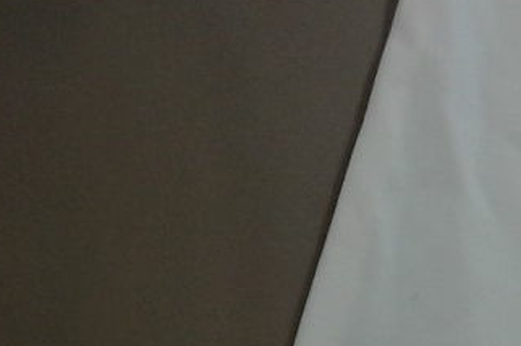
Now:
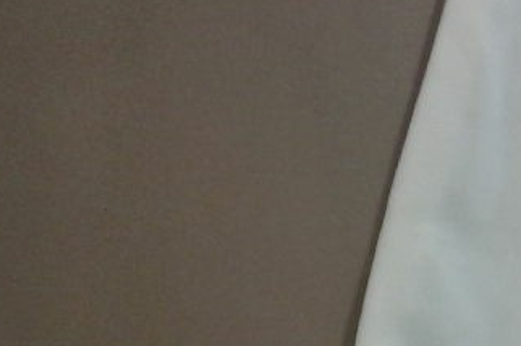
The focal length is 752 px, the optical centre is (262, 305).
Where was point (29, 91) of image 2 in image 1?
out of view
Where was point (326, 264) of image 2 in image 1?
out of view
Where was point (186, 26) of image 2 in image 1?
[118, 189]
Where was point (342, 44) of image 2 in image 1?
[255, 208]
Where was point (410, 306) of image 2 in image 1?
out of view
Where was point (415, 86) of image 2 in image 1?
[318, 246]
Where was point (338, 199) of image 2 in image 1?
[249, 345]
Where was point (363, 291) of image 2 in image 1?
out of view
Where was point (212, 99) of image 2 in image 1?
[139, 253]
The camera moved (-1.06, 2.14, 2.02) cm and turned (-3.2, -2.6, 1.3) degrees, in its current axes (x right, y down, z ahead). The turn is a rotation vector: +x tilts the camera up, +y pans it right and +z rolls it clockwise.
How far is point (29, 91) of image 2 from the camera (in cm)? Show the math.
In image 1: out of view, so can't triangulate
Estimated depth: about 15.4 cm
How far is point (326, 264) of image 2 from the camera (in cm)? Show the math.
In image 1: out of view, so can't triangulate
Estimated depth: about 15.5 cm
